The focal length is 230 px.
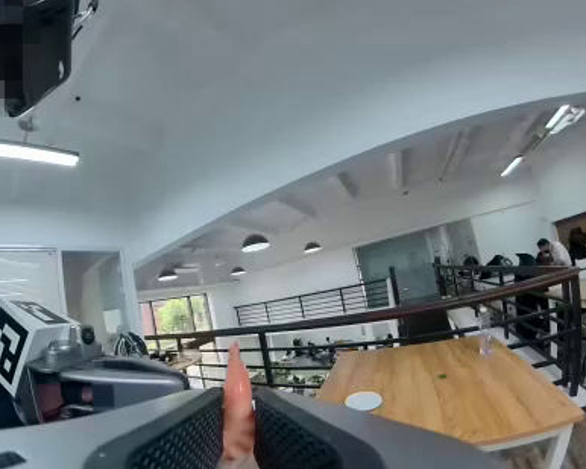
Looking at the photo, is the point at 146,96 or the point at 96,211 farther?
the point at 96,211

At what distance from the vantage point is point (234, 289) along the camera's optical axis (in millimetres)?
7502

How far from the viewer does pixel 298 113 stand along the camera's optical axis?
1.76 m

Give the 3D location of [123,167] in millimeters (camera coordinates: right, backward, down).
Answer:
(-2130, -2529, -988)

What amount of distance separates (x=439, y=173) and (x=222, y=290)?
6.93 meters

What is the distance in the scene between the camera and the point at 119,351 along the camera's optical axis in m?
1.43

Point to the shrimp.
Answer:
[236, 398]

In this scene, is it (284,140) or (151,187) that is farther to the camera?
(151,187)

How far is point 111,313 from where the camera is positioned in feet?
8.01

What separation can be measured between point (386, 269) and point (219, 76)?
5687 millimetres

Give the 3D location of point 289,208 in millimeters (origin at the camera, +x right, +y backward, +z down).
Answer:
(-82, -5573, -611)

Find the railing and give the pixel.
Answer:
(483, 298)

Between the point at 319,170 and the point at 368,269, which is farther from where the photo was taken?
the point at 368,269

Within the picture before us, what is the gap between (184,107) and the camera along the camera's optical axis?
2265mm

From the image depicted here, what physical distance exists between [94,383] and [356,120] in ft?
5.86

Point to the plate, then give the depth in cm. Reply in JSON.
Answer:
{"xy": [365, 401], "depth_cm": 77.5}

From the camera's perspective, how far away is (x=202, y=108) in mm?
2271

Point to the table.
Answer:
(454, 390)

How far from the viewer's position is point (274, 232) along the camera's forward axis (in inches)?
255.79

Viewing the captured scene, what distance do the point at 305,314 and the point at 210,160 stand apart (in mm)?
5491

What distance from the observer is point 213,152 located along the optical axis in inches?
83.97
